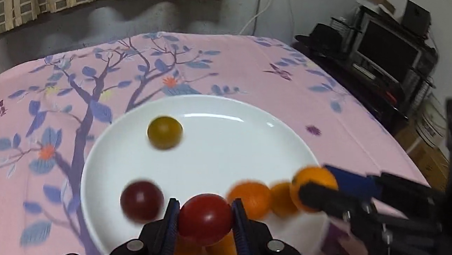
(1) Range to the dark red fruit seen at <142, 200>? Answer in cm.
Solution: About 16.9 cm.
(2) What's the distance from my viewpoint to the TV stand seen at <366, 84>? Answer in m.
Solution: About 0.780 m.
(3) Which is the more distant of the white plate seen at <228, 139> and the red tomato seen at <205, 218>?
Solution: The white plate.
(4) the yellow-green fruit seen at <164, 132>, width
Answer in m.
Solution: About 0.042 m.
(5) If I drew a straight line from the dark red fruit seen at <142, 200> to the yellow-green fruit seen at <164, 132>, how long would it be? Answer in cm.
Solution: About 9.3 cm.
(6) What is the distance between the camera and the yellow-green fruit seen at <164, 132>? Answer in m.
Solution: About 0.239 m.
